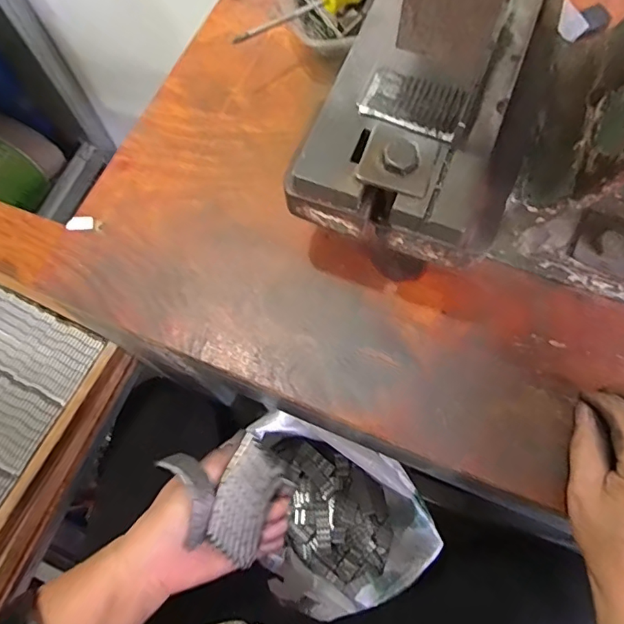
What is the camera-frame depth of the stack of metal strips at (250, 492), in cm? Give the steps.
Opposite edges: (274, 453), (220, 550)
Actual size across the line of sight ~ 8.2 cm
Size in pixels = sqrt((274 - 220)**2 + (550 - 453)**2) = 111 px
Focal length ~ 480 px
Depth = focal length * actual size / size in pixels = 480 * 8.2 / 111 = 35.5 cm
